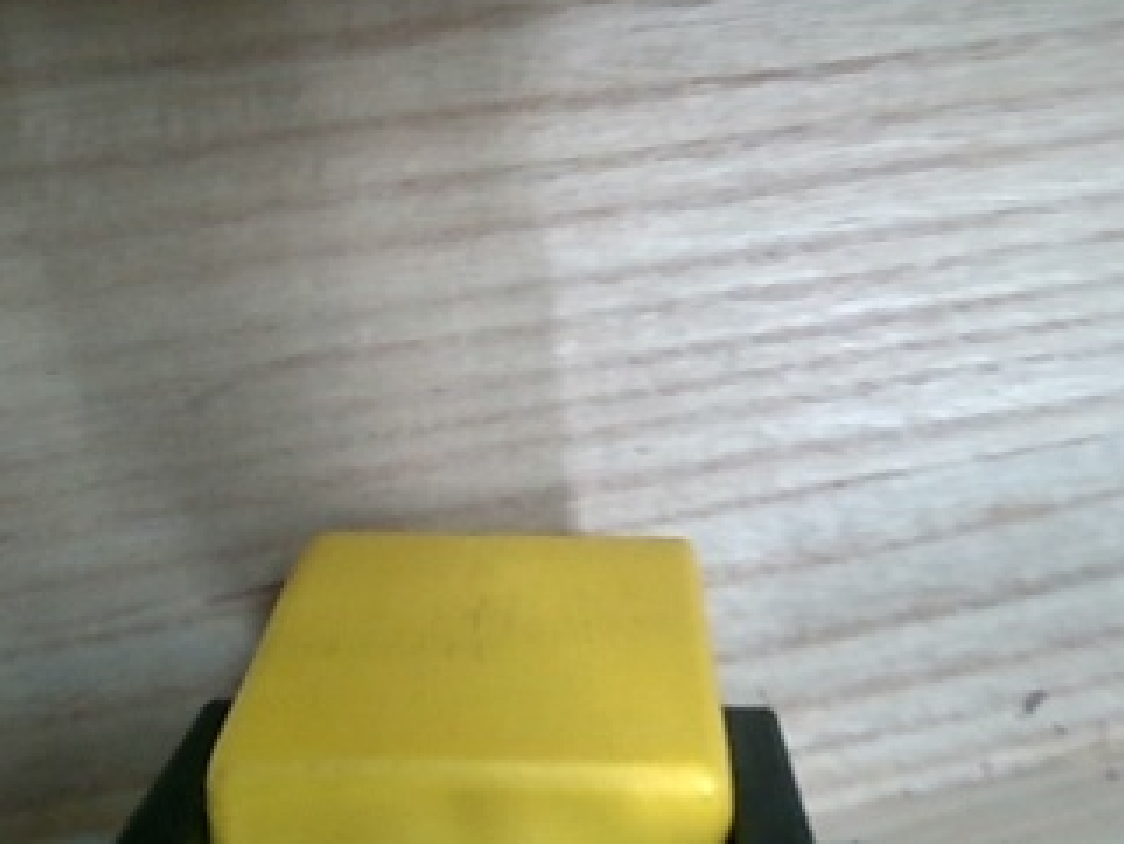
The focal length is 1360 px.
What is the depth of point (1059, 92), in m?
0.20
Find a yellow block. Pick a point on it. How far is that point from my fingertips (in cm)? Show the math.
Where the fingertips would meet: pixel (497, 782), depth ≈ 16.4 cm
Yellow block: pixel (474, 782), depth ≈ 13.0 cm
Ahead = object depth - fingertip depth = 13.0 - 16.4 = -3.4 cm
Right of the fingertips ≈ 0.0 cm
Down from the fingertips ≈ -1.2 cm
Distance = √(ahead² + right² + down²) = √((-3.4)² + 0.0² + (-1.2)²) = 3.6 cm
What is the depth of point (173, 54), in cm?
18.6
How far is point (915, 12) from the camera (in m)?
0.20
